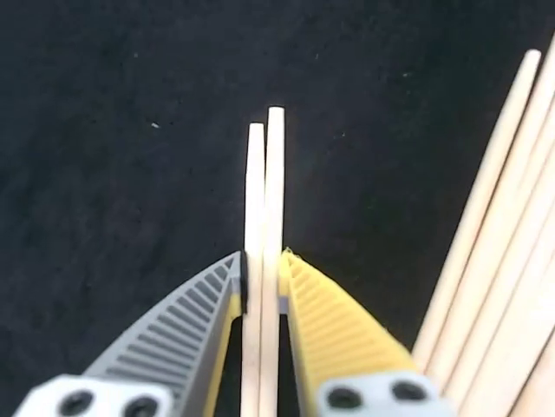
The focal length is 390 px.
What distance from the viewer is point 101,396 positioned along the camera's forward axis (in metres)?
0.072

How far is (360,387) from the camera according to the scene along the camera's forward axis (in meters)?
0.078

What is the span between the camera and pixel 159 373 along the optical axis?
0.271 ft

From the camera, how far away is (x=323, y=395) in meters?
0.076

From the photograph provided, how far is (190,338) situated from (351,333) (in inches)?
1.52

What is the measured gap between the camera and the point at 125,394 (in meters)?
0.073

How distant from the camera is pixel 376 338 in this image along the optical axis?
0.307ft

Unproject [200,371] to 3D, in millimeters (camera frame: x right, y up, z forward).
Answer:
(-15, -37, 87)

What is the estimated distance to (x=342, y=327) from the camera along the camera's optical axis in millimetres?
98

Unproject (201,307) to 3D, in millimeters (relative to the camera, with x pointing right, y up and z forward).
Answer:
(-18, -27, 104)

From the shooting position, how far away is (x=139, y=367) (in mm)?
84

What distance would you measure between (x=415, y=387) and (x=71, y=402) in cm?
6.5

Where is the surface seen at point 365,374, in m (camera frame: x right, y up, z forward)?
(0.020, -0.035, 0.082)

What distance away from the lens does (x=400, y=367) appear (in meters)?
0.084
